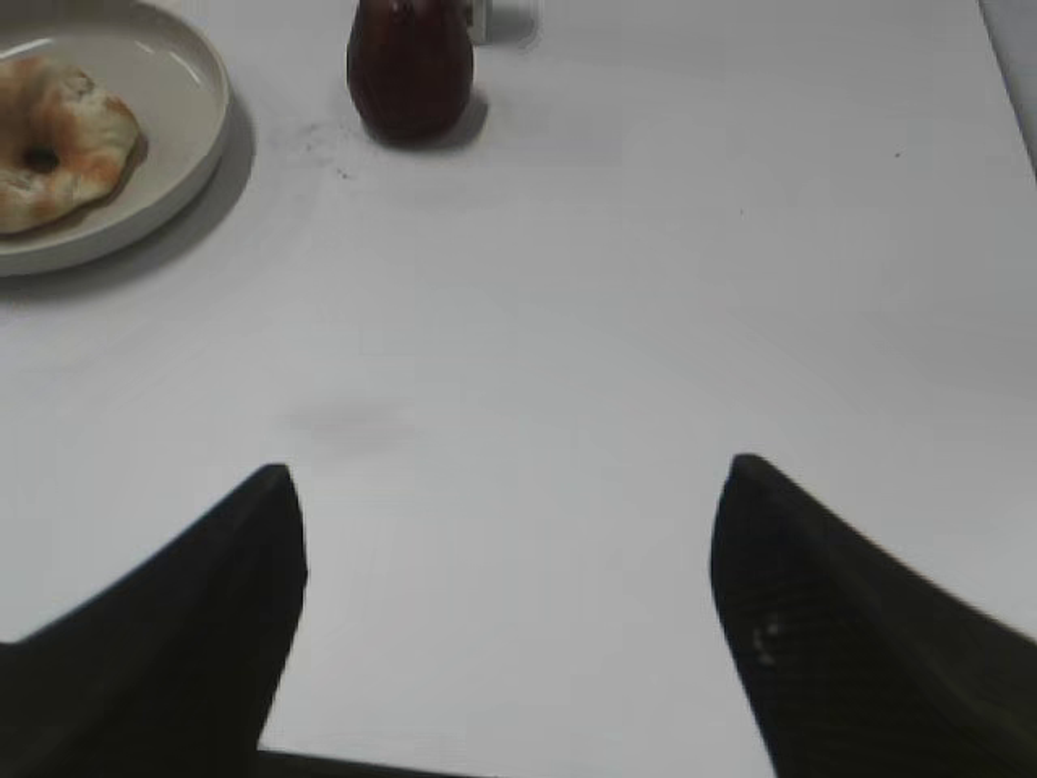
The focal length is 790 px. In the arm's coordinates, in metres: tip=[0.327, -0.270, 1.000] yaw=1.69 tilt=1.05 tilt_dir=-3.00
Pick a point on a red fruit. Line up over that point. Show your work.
Red fruit: pixel (410, 67)
Going straight down, the gripper lands at: (524, 772)
Error right in the image ≈ -0.056 m
Error up in the image ≈ 0.343 m
Image right, in the arm's axes = (cos(yaw), sin(yaw)) = (cos(1.69), sin(1.69)) = (-0.119, 0.993)
Image up, in the arm's axes = (-sin(yaw), cos(yaw)) = (-0.993, -0.119)
Move = error right × image right + error up × image up = -0.056 × (-0.119, 0.993) + 0.343 × (-0.993, -0.119) = (-0.334, -0.096) m
Goal = tip + move = (0.327, -0.270) + (-0.334, -0.096) = (-0.007, -0.366) m
Distance to move = √((-0.334)² + (-0.096)²) = 0.348 m
Lined up to begin with (within 0.02 m)? 0.348 ≥ 0.02, so no
